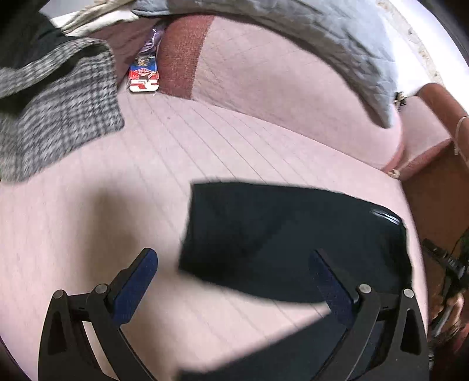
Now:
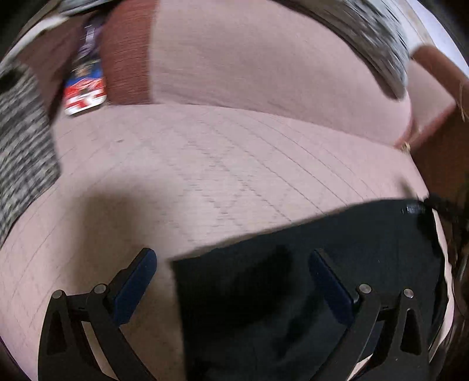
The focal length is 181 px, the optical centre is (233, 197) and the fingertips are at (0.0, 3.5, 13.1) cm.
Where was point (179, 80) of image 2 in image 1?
[211, 87]
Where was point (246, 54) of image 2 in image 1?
[259, 77]
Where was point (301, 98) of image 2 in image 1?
[296, 115]
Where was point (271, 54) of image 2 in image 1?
[277, 79]
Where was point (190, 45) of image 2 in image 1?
[222, 64]
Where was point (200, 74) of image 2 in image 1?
[225, 86]
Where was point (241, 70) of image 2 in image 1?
[254, 87]
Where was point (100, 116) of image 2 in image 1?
[154, 99]
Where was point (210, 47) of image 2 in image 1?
[235, 68]
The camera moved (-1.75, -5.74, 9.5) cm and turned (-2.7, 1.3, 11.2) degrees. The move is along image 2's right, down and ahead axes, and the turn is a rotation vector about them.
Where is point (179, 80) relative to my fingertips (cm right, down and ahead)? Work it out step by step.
Same point in image 1: (211, 87)
Lens distortion: too large to triangulate
Depth ≈ 19.4 cm
Right of the camera ≈ -7.1 cm
Down from the camera ≈ -15.4 cm
From the fingertips = (right, down, depth) - fingertips = (-7.1, -15.4, 19.4) - (0.0, 3.5, 13.1) = (-7.1, -18.9, 6.3) cm
Is that point where the fingertips would close? no
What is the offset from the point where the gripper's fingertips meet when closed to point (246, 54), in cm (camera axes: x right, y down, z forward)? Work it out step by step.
Same point in image 1: (259, 77)
Lens distortion: too large to triangulate
Depth ≈ 18.2 cm
Right of the camera ≈ 1.7 cm
Down from the camera ≈ -18.6 cm
From the fingertips = (right, down, depth) - fingertips = (1.7, -18.6, 18.2) - (0.0, 3.5, 13.1) = (1.7, -22.1, 5.1) cm
Is that point where the fingertips would close? no
